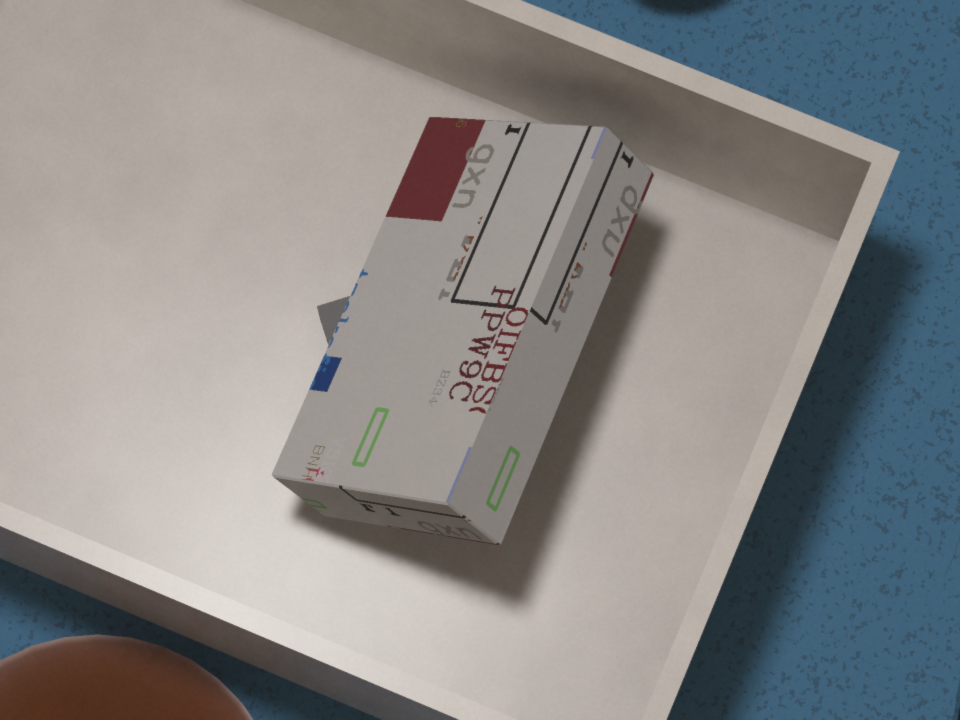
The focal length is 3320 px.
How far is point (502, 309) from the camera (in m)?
1.254
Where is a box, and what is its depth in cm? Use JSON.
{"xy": [465, 326], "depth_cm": 126.0}
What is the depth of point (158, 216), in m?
1.360
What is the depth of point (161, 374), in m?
1.345
